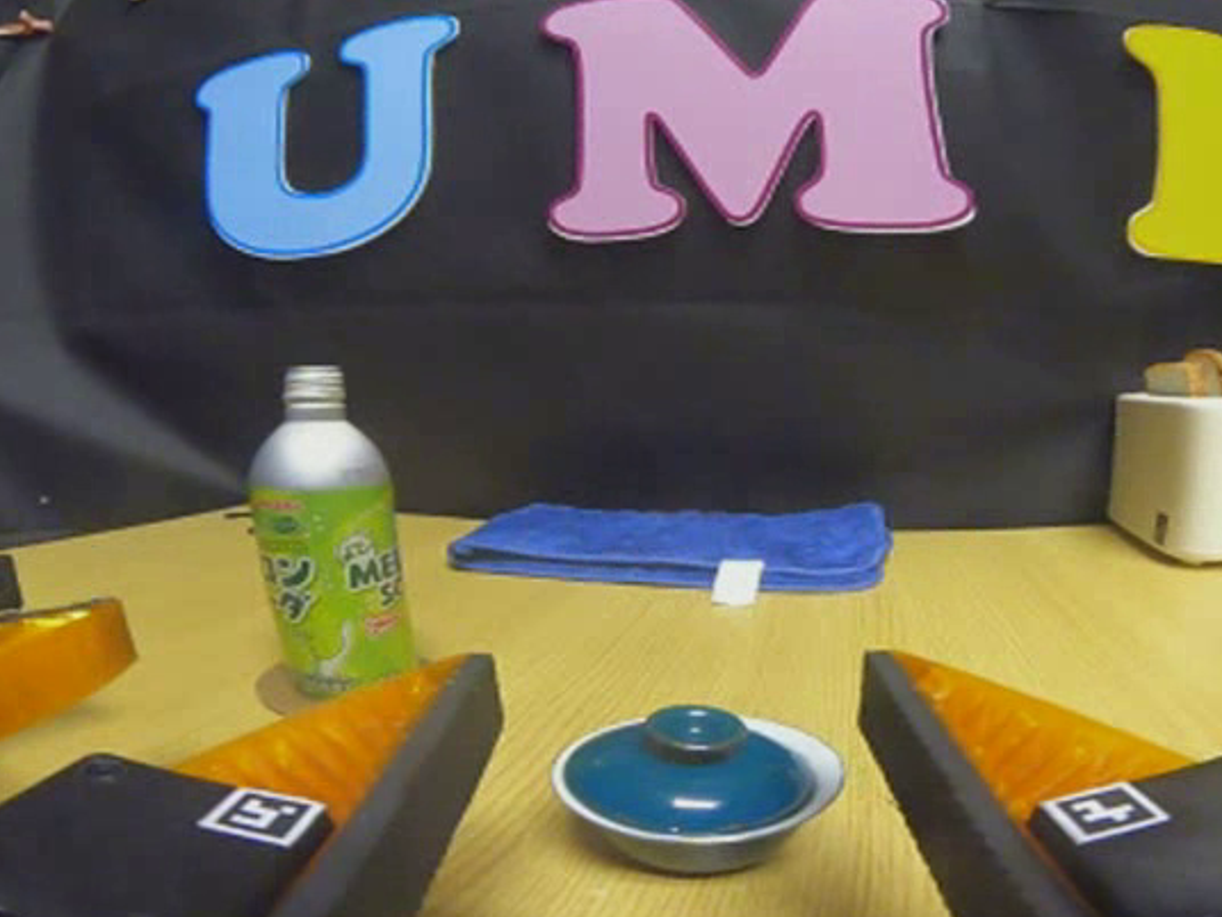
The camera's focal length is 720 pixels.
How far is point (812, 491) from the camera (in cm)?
68.6
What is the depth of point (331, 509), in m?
0.258
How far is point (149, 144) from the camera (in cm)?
60.9
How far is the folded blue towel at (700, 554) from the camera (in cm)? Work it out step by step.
Real span ≈ 36.7 cm
Edge pixels: (450, 556), (890, 553)
Span in the image = √((890 − 450)² + (556 − 553)²) = 440 px
Distance = focal length × real span / span in the image = 720 × 36.7 / 440 = 60.1 cm
